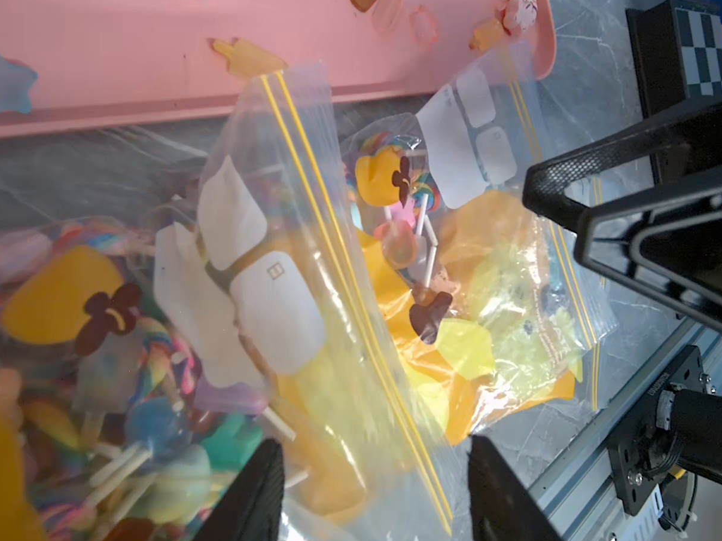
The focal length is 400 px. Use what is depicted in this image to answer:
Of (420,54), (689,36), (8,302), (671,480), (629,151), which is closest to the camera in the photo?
(8,302)

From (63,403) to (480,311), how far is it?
168 millimetres

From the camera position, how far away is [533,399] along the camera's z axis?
0.743ft

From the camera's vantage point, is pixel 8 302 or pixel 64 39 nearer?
pixel 8 302

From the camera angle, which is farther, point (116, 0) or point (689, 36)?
point (689, 36)

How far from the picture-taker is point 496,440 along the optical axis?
0.273m

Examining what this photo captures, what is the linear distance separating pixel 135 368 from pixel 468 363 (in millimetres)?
137

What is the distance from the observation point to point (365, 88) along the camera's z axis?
8.48 inches

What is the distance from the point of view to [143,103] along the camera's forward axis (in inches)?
6.31

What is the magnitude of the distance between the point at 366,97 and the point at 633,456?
0.370 meters

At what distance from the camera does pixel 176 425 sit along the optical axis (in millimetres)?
127

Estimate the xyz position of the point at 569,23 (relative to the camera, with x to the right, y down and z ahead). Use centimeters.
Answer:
(18.4, -20.4, 32.8)

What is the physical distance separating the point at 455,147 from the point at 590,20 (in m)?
0.275

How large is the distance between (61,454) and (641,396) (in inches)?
17.50

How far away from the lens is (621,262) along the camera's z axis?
0.367 feet

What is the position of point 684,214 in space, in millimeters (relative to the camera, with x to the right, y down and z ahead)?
(88, -14, 104)

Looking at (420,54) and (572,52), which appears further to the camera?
(572,52)

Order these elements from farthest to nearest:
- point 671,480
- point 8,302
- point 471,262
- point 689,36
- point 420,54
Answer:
point 671,480 > point 689,36 > point 420,54 > point 471,262 > point 8,302

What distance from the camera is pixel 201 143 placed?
174 millimetres

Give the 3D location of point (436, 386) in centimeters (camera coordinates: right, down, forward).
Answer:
(3.5, 4.8, 18.6)

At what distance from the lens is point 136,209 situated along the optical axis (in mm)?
161

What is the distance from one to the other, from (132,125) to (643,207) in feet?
0.591

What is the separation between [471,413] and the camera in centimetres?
20.0
